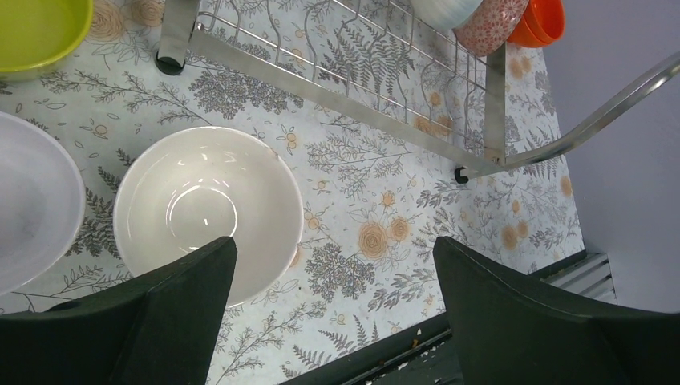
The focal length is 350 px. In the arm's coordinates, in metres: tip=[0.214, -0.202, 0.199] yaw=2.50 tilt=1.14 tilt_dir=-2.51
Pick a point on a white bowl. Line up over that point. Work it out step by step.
White bowl: pixel (208, 186)
Where the gripper would land: (225, 249)
Error right in the picture ≈ -0.024 m
Error up in the picture ≈ 0.048 m
Picture right, in the arm's axes = (cos(yaw), sin(yaw)) = (cos(2.50), sin(2.50)) = (-0.801, 0.598)
Picture up, in the arm's axes = (-sin(yaw), cos(yaw)) = (-0.598, -0.801)
Move = error right × picture right + error up × picture up = -0.024 × (-0.801, 0.598) + 0.048 × (-0.598, -0.801) = (-0.009, -0.053) m
Goal = tip + move = (0.214, -0.202) + (-0.009, -0.053) = (0.205, -0.255) m
Length of the move = √((-0.009)² + (-0.053)²) = 0.054 m
Lined up before the move (within 0.02 m)? 0.054 ≥ 0.02, so no
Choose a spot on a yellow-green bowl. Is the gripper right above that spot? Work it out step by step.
Yellow-green bowl: pixel (43, 24)
Where the gripper would land: (225, 249)
Error right in the picture ≈ -0.143 m
Error up in the picture ≈ 0.160 m
Picture right, in the arm's axes = (cos(yaw), sin(yaw)) = (cos(2.50), sin(2.50)) = (-0.801, 0.598)
Picture up, in the arm's axes = (-sin(yaw), cos(yaw)) = (-0.598, -0.801)
Move = error right × picture right + error up × picture up = -0.143 × (-0.801, 0.598) + 0.160 × (-0.598, -0.801) = (0.019, -0.214) m
Goal = tip + move = (0.214, -0.202) + (0.019, -0.214) = (0.233, -0.416) m
Length of the move = √(0.019² + (-0.214)²) = 0.215 m
Lined up (within 0.02 m)? 0.215 ≥ 0.02, so no
